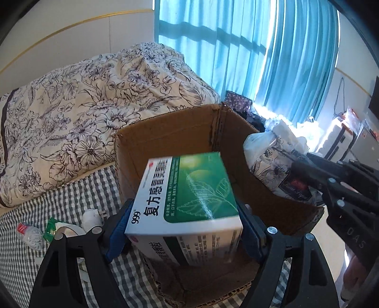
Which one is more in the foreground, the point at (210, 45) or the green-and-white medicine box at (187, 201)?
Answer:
the green-and-white medicine box at (187, 201)
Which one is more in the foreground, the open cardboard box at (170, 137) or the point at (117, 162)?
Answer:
the point at (117, 162)
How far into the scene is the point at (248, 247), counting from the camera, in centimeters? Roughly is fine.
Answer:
roughly 7 cm
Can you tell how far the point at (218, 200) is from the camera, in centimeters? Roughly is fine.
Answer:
roughly 10 cm
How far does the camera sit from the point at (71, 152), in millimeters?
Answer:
roughly 308 mm
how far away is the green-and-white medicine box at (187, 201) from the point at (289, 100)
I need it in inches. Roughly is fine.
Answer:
roughly 84 in
